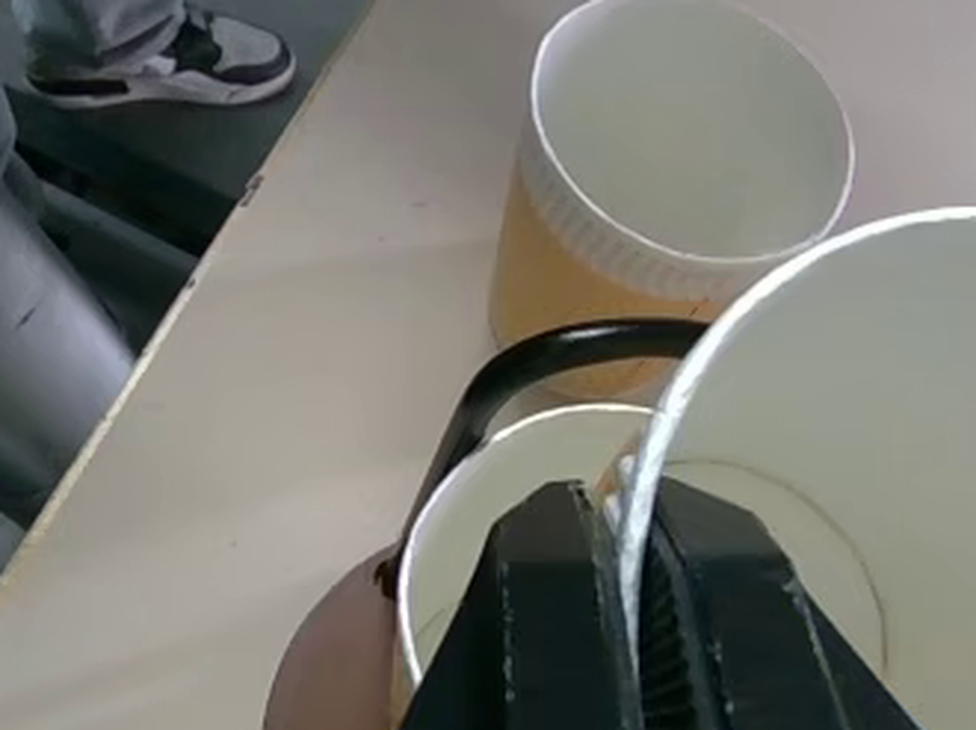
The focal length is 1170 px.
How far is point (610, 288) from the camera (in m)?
0.239
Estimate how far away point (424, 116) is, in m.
0.334
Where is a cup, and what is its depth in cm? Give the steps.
Position in the image: (684, 158)
Opposite edges: (515, 175), (846, 127)
Apparent size = √((846 − 515)² + (175 − 127)²) = 334 px
Real size ≈ 7.3 cm
Depth = focal length × real size ÷ apparent size = 1170 × 7.3 ÷ 334 = 25.6 cm
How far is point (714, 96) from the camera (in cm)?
26.6
